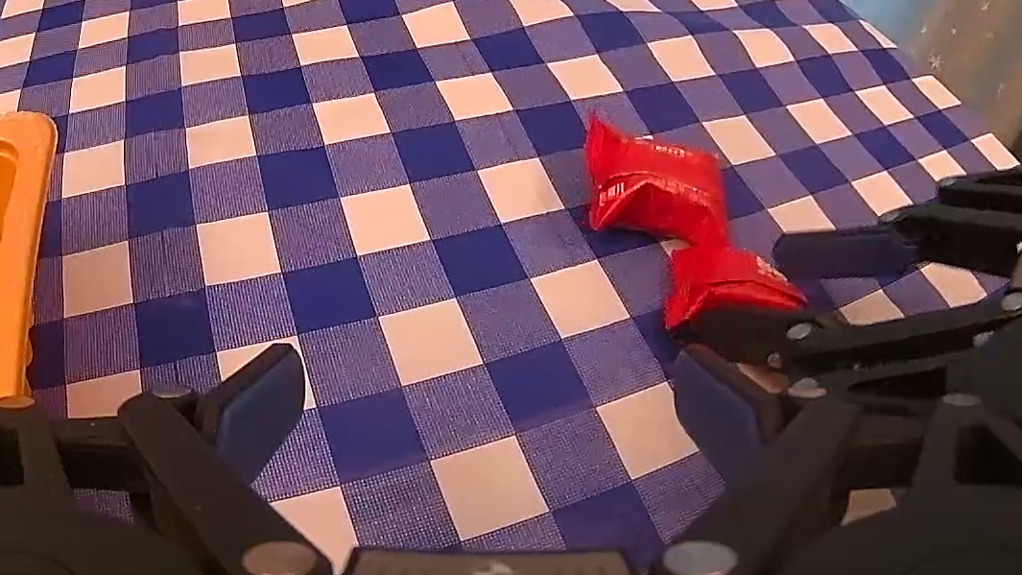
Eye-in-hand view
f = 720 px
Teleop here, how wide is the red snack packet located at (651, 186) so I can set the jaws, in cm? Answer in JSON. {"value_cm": 3.4}
